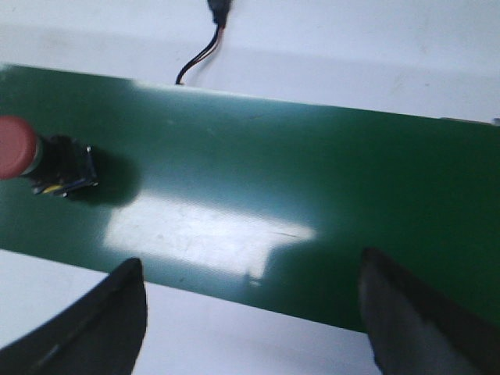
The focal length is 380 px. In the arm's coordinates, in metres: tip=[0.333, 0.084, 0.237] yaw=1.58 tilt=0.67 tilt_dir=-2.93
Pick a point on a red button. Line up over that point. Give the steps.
Red button: pixel (18, 137)
Where the gripper would land: (287, 288)
Gap right in the picture: about -0.125 m
Gap up in the picture: about 0.077 m
Picture right, in the arm's axes = (cos(yaw), sin(yaw)) = (cos(1.58), sin(1.58)) = (-0.009, 1.000)
Picture up, in the arm's axes = (-sin(yaw), cos(yaw)) = (-1.000, -0.009)
Move = gap right * picture right + gap up * picture up = -0.125 * (-0.009, 1.000) + 0.077 * (-1.000, -0.009) = (-0.076, -0.126) m
Target = tip + move = (0.333, 0.084) + (-0.076, -0.126) = (0.257, -0.042) m
Length of the move = sqrt((-0.076)^2 + (-0.126)^2) = 0.147 m
Lined up before moving (within 0.02 m)? 0.147 >= 0.02, so no
